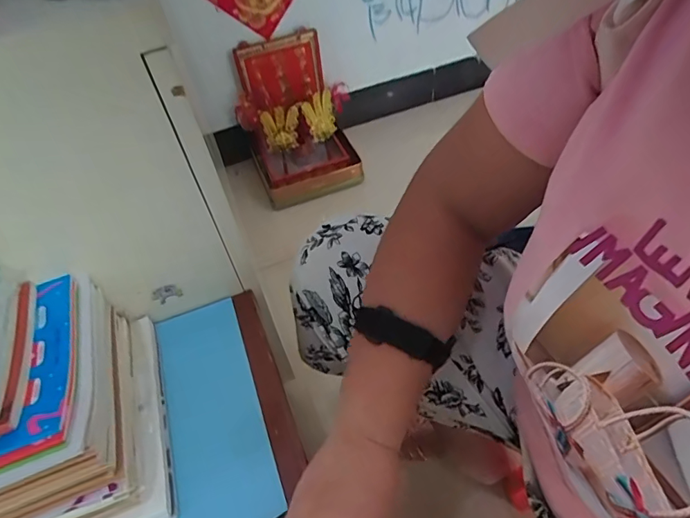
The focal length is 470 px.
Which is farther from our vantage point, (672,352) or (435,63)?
(435,63)

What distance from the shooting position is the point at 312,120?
1110 mm

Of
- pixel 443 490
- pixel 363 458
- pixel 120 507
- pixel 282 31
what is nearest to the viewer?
pixel 363 458

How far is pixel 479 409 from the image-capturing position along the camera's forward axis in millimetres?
472

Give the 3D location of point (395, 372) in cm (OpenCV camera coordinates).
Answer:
(3.8, 8.6, 35.5)

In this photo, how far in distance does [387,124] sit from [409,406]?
101.5 centimetres

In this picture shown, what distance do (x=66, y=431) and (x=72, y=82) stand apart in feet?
0.830

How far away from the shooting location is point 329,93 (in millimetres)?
1135

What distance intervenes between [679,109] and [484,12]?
119.0 cm

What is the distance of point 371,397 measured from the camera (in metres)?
0.358

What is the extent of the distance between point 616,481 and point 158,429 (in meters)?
0.382

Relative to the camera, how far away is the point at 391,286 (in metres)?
0.367

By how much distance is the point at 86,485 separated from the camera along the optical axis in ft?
1.199

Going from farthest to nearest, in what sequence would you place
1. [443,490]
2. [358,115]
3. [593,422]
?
[358,115]
[443,490]
[593,422]

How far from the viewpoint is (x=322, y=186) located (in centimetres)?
112.3

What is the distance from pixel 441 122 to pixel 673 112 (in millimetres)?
1138

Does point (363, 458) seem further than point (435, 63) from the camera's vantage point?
No

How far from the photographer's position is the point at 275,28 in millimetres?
1041

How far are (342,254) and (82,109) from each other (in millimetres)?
253

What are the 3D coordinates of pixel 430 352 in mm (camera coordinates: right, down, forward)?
(66, 72, 360)

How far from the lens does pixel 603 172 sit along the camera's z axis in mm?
222

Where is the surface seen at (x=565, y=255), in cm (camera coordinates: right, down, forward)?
(11.2, -0.2, 23.6)

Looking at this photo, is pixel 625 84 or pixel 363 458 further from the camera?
pixel 363 458
